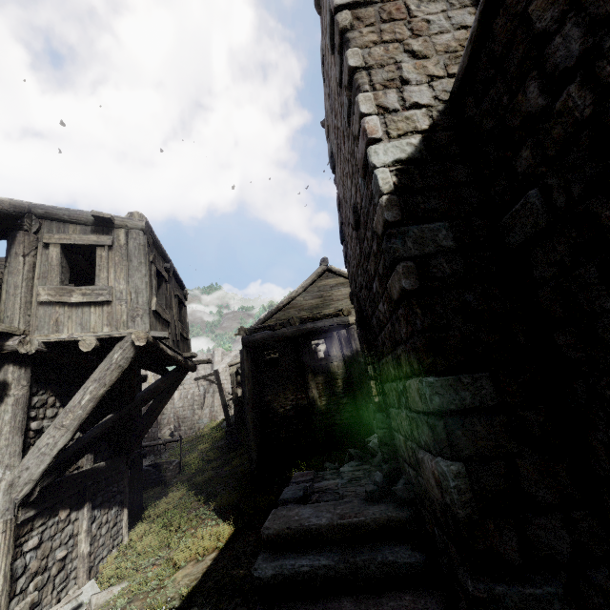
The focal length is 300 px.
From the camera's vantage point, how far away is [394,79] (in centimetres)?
414

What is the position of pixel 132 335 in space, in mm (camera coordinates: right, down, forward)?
(-3423, 613, 6035)

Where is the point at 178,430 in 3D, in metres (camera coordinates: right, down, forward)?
(-11.17, 11.09, 26.98)

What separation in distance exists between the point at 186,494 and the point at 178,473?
450 centimetres

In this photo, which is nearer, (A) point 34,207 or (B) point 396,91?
(B) point 396,91

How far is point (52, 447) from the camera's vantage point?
5395mm

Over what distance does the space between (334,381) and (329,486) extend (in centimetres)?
783

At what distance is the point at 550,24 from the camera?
2316mm

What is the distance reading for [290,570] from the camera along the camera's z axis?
402 centimetres

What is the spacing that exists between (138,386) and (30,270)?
7130mm

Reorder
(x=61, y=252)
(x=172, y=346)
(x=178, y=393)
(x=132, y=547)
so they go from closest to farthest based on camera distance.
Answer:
1. (x=61, y=252)
2. (x=172, y=346)
3. (x=132, y=547)
4. (x=178, y=393)

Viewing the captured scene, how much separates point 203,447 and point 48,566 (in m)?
15.6

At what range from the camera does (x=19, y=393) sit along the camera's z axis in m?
5.54

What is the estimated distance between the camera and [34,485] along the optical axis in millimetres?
5309

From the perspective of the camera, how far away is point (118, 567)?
23.7 feet

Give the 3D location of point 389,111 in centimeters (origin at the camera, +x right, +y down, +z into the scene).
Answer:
(111, -254, 400)

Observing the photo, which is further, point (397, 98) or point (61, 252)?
point (61, 252)

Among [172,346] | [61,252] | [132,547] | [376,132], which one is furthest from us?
[132,547]

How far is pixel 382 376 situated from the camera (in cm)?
583

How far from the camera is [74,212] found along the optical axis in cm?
680

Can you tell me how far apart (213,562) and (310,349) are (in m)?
9.02

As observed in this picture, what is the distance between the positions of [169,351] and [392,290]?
6133 mm

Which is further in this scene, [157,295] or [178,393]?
[178,393]
